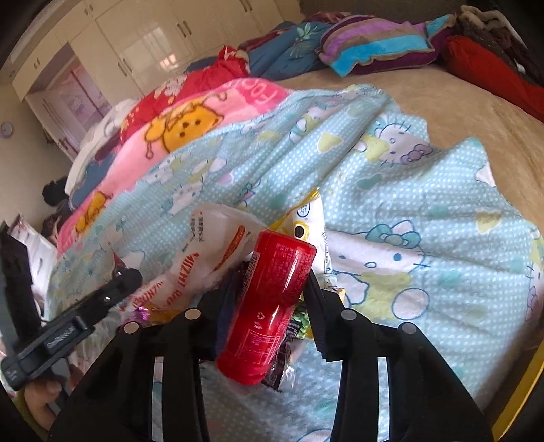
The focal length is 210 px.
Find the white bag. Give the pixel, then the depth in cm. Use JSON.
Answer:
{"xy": [211, 252], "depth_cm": 15.2}

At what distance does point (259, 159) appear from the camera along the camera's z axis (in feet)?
0.90

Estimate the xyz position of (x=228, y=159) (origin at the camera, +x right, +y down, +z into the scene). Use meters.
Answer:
(-0.067, -0.102, 0.318)

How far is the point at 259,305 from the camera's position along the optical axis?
0.329 feet

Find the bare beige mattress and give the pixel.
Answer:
[441, 102]

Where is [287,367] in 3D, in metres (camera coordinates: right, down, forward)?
(0.011, 0.096, 0.115)

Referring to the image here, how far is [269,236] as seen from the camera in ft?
0.34

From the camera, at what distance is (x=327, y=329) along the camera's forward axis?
0.07 m

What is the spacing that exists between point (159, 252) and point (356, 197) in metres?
0.25

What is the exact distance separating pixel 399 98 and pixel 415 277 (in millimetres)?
359

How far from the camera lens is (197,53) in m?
1.71

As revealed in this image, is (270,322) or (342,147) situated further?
(342,147)

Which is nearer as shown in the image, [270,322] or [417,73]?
[270,322]

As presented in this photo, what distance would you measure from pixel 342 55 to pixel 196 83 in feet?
1.51

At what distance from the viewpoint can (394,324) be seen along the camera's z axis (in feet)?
0.38

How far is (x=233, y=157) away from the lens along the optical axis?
316 mm

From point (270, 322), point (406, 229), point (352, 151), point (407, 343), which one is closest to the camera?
point (407, 343)

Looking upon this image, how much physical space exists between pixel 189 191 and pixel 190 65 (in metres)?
1.46

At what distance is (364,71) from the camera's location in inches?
15.69

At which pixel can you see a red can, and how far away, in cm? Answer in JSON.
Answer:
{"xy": [272, 298], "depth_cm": 9.9}
